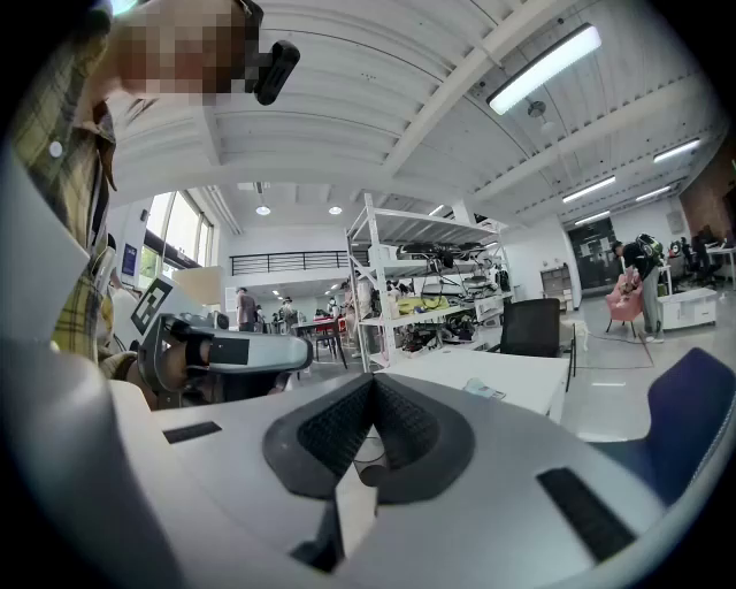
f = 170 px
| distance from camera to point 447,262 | 1.4m |
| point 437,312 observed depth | 1.3m |
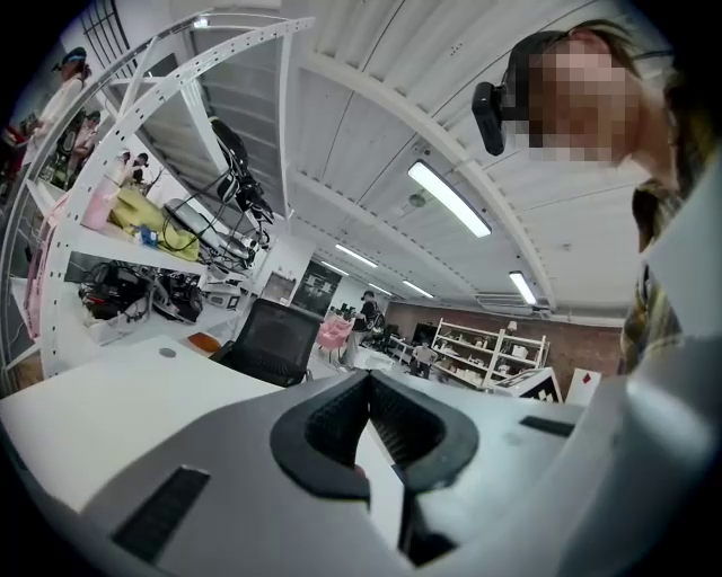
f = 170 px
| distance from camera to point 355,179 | 2.3m |
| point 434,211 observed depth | 2.3m |
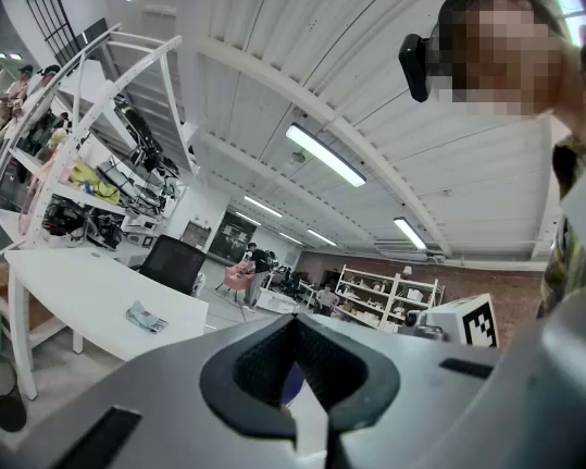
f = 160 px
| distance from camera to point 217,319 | 2.3m |
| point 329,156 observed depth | 1.8m |
